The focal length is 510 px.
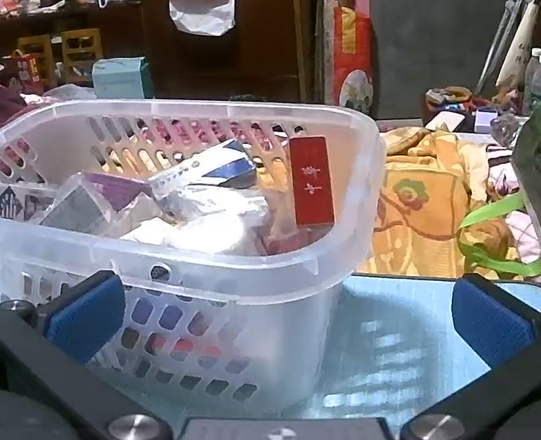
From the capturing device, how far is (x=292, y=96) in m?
2.438

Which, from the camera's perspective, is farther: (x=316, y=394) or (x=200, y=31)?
(x=200, y=31)

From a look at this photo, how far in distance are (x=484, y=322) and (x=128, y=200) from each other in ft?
0.952

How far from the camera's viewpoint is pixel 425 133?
3.812 ft

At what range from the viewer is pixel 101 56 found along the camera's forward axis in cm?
257.9

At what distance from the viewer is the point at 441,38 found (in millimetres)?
2388

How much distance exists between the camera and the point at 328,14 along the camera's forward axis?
2366 millimetres

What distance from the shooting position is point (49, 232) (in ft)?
0.771

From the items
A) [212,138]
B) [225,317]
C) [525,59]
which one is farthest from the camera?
[525,59]

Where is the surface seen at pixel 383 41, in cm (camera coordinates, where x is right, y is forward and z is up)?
(57.5, 247.5, 90.1)

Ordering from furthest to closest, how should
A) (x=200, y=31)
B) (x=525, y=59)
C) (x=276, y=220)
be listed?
(x=200, y=31), (x=525, y=59), (x=276, y=220)

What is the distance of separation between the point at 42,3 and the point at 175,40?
1.012m

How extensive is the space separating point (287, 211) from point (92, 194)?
4.83 inches

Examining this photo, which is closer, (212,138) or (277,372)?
(277,372)

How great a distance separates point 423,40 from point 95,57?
1.751 metres

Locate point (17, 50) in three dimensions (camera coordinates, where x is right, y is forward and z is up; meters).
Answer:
(-1.463, 2.582, 0.922)

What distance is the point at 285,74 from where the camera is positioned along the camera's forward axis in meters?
2.385

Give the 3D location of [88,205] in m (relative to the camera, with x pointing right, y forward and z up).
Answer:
(-0.111, 0.300, 0.007)

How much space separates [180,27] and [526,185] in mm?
1992

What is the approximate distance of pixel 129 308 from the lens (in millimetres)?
259

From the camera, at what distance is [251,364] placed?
268 millimetres

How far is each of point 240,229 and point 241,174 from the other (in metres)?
0.087

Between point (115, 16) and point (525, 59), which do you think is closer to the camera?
point (525, 59)
